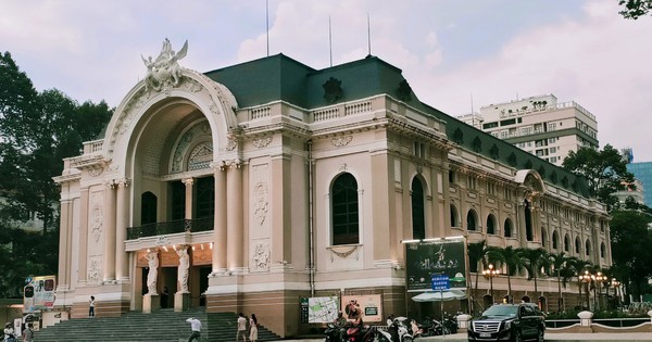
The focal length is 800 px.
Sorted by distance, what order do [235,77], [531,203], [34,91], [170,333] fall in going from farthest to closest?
[34,91] > [531,203] > [235,77] > [170,333]

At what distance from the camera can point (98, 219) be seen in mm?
46312

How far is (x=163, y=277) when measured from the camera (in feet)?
149

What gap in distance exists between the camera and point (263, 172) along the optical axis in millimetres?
40031

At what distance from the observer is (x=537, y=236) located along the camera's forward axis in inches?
2355

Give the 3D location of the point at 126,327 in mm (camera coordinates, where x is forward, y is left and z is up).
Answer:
(39406, 9799, -7690)

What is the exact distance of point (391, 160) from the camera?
129 ft

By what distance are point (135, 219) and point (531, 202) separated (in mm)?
30080

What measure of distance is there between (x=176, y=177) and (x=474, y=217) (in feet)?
62.7

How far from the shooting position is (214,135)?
4147 centimetres

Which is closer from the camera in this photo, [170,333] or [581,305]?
[170,333]

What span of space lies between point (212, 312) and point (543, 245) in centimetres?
3225

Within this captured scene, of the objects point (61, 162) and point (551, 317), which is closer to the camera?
point (551, 317)

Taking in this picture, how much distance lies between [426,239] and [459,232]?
8.66 metres

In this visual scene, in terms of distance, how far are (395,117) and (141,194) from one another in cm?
1558

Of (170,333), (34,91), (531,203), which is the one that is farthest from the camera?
(34,91)

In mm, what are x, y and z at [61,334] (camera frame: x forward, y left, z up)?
(40750, 13447, -8339)

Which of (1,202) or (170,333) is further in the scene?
(1,202)

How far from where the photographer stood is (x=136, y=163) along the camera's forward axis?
4547 cm

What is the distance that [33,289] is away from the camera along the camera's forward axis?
48562 millimetres

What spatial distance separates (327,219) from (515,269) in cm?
1574

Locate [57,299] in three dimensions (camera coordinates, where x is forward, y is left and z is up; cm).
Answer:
(5141, 1724, -822)

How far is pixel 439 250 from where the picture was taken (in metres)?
37.3
